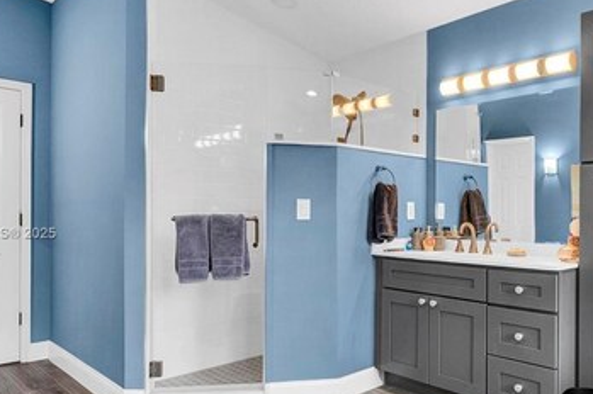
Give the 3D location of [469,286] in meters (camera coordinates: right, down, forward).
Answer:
(0.98, 0.50, 2.68)

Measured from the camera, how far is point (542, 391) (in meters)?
2.29

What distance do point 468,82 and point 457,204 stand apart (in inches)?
33.2

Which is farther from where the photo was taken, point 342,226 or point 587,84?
point 342,226

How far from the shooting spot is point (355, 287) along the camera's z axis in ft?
10.4

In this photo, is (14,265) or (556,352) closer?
(556,352)

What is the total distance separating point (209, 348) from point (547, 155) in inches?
104

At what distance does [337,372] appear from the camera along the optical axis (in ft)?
10.0

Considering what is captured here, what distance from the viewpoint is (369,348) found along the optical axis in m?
3.23

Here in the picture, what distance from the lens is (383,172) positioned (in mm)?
3373

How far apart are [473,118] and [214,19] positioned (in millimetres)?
2032

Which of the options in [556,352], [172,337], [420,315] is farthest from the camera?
[172,337]

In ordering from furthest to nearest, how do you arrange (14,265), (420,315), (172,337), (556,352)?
(14,265) > (172,337) > (420,315) > (556,352)

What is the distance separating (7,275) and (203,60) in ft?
7.23

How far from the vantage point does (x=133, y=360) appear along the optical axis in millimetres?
3044

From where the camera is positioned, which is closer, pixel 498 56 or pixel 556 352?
pixel 556 352

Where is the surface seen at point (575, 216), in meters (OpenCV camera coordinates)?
(1.62, 0.11, 2.68)

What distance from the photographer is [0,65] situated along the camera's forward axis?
4.26 metres

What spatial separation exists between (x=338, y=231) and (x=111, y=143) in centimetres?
146

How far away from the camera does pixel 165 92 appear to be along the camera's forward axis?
3271 millimetres

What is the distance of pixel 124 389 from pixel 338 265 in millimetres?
1419

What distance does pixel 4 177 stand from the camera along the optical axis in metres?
4.24

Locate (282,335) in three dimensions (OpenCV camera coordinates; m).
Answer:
(-0.07, 0.85, 3.06)
